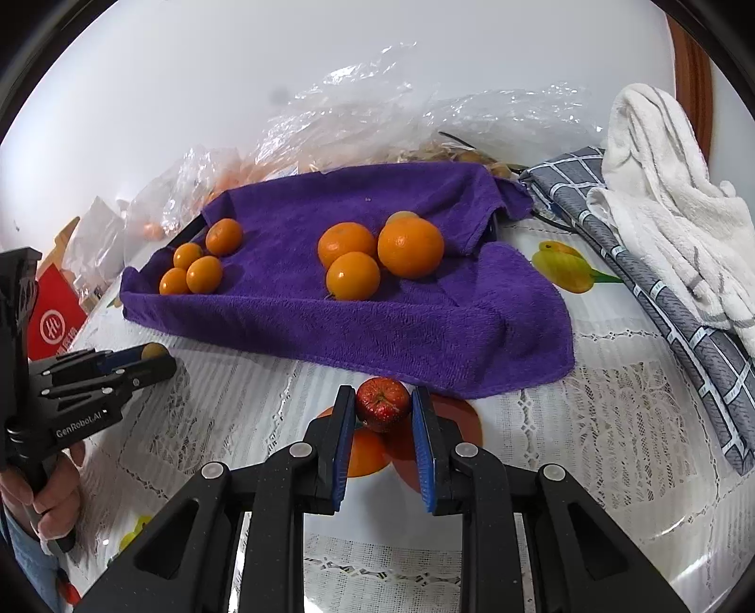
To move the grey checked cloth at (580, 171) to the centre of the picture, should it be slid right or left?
Left.

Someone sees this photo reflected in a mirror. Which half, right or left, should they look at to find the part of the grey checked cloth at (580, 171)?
Left.

